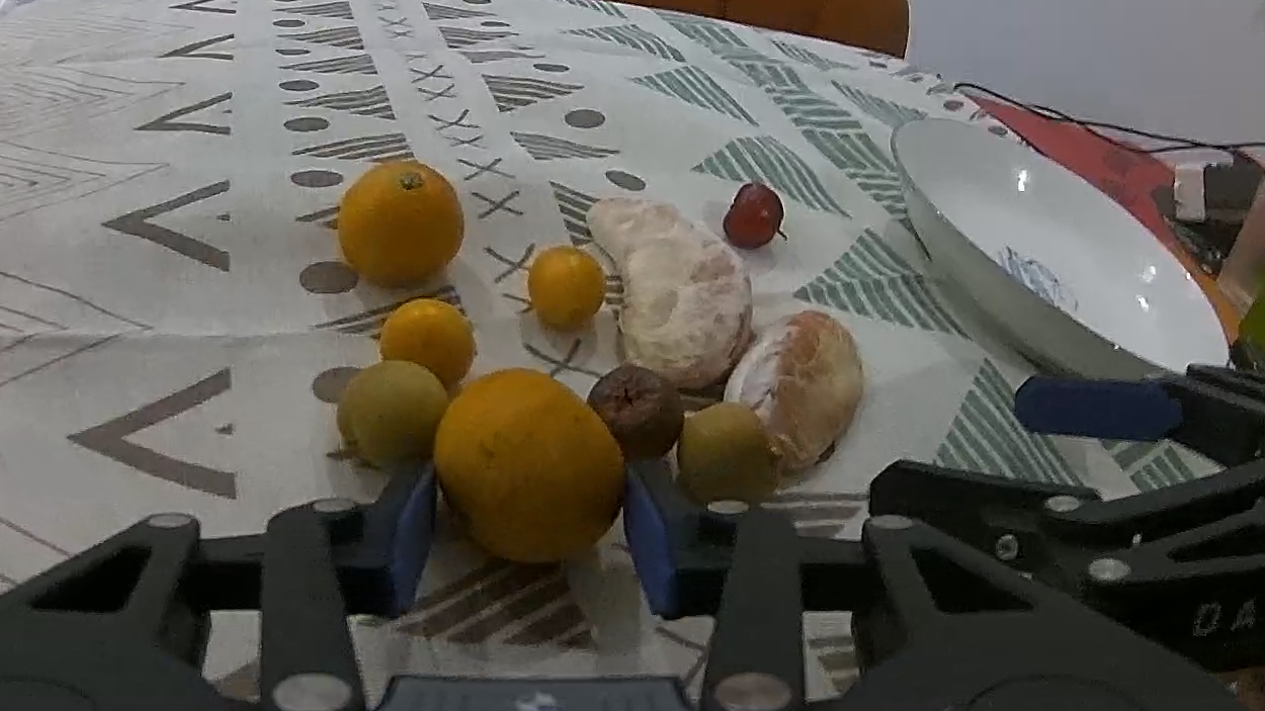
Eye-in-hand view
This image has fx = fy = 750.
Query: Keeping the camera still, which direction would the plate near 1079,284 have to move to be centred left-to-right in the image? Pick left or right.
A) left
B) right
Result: A
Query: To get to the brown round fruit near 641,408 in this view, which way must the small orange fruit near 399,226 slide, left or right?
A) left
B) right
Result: B
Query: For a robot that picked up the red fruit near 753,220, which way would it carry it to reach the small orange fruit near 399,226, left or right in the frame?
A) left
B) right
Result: A
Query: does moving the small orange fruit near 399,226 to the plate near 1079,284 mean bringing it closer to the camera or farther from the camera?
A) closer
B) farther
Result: B
